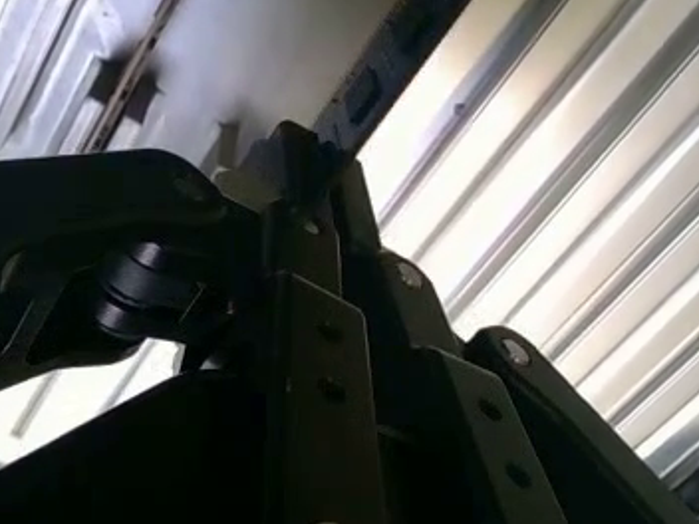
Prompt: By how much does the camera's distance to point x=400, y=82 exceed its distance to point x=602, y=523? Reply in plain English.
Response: The camera's distance to point x=400, y=82 is greater than its distance to point x=602, y=523 by 34 mm.

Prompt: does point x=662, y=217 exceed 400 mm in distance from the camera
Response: No

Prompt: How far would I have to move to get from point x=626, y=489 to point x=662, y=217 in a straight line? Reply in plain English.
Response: Between point x=626, y=489 and point x=662, y=217, the distance is 167 mm.

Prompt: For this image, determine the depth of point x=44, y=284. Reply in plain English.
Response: Point x=44, y=284 has a depth from the camera of 92 mm.

